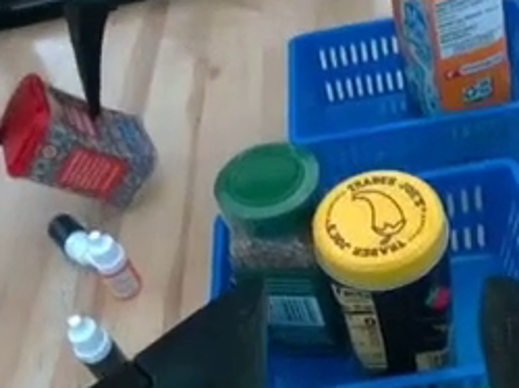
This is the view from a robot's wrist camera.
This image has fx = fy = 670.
Suppose the gripper picks items starting from the bottom of the frame and working up. Which of the red lid at (23, 123) or the yellow-lidded jar at (378, 218) does it pick second? Answer in JSON. -> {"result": "the red lid"}
If someone wrongly assumed the red lid at (23, 123) and the yellow-lidded jar at (378, 218) were equally far from the camera, would they overestimate or underestimate how big the yellow-lidded jar at (378, 218) is compared with the red lid at (23, 123)? Answer in JSON. -> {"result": "overestimate"}
If a tape measure were stretched from the yellow-lidded jar at (378, 218) to the red lid at (23, 123), which way would it unroll in the image, right or left? Answer in JSON. -> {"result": "left"}
